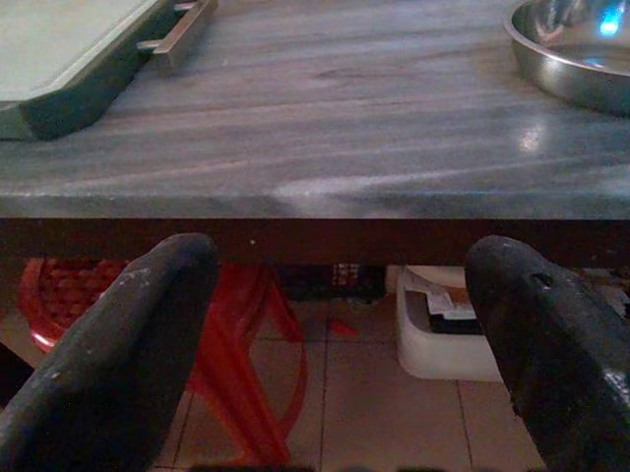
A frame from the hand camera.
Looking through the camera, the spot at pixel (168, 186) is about 189 mm away.
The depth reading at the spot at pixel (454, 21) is 322 mm.
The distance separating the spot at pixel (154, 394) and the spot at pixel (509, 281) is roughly 71 mm.
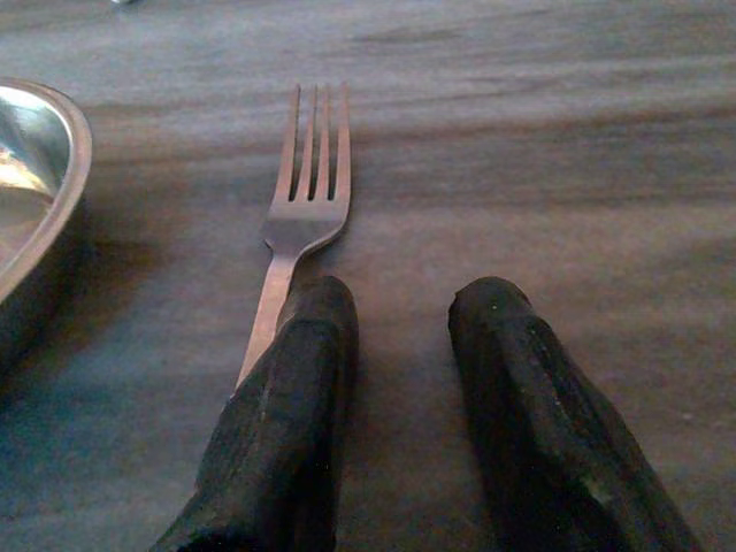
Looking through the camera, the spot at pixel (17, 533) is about 84 mm away.
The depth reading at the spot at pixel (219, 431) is 60 mm.
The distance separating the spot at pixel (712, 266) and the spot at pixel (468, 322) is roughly 64 mm.
